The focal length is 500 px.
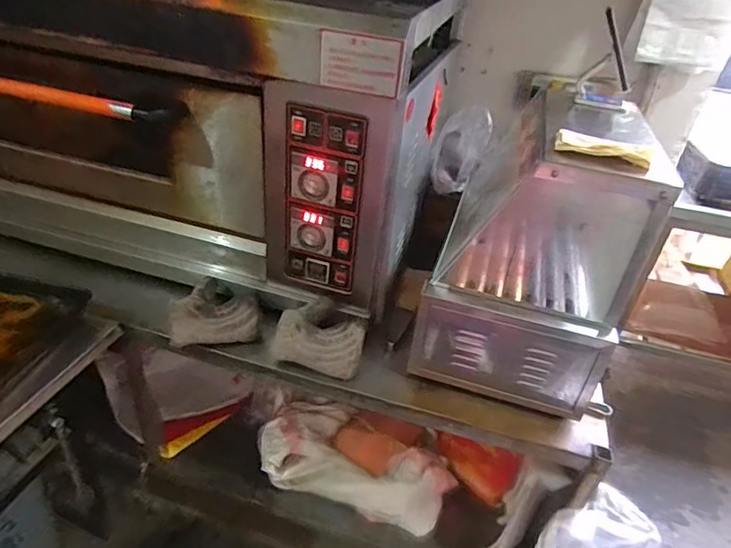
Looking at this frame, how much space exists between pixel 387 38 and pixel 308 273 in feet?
1.58

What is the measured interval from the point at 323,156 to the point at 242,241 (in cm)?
33.1

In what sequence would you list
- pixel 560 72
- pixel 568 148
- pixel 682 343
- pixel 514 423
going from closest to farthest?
1. pixel 568 148
2. pixel 514 423
3. pixel 560 72
4. pixel 682 343

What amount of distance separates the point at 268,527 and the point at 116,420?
1.655 feet

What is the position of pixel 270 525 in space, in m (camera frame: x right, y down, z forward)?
(-0.260, 0.689, 1.363)

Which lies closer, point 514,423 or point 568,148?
point 568,148

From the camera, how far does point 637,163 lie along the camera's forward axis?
0.74 meters

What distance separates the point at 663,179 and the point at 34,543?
151.3 cm

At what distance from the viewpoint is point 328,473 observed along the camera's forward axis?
4.572 ft

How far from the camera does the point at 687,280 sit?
88.70 inches

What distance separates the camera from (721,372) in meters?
1.93

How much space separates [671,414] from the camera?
1.95 metres

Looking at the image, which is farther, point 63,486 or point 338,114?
point 63,486

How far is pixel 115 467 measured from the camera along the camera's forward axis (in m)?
1.36

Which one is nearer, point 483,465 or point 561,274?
point 561,274

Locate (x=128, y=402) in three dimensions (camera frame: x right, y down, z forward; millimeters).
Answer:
(-669, 364, 1404)

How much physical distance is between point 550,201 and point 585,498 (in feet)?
2.34

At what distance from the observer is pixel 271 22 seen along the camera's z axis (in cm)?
78.2

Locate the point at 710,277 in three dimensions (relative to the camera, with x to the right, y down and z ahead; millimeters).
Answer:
(1670, 17, 2404)

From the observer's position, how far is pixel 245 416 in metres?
1.52

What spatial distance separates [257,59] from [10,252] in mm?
841

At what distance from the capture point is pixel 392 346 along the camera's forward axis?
106.5cm

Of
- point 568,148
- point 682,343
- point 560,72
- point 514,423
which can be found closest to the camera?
point 568,148
